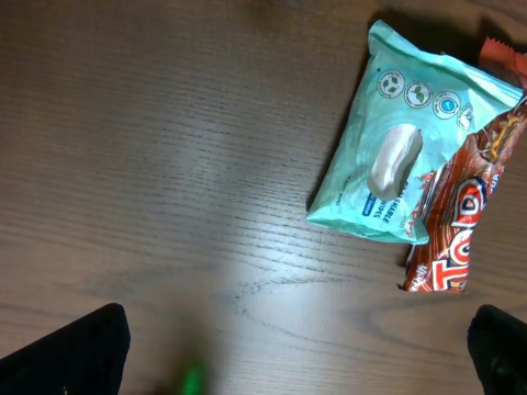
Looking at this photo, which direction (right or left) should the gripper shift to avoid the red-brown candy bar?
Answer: left
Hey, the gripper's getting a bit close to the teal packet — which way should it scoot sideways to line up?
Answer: right
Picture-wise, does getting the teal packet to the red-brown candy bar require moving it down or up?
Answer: down
